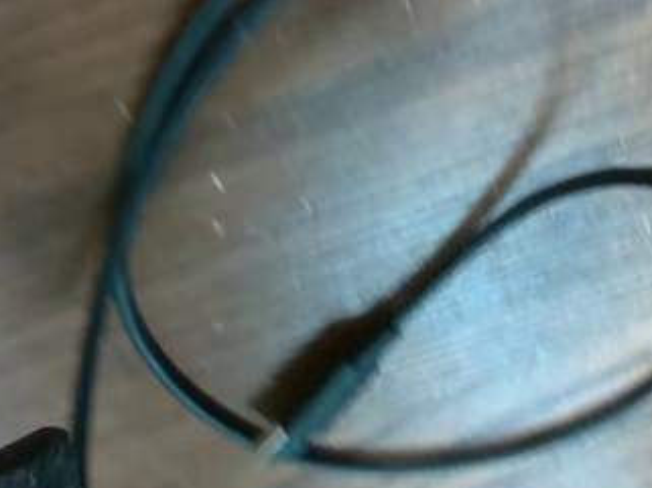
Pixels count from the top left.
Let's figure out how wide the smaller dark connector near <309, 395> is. 0.018 m
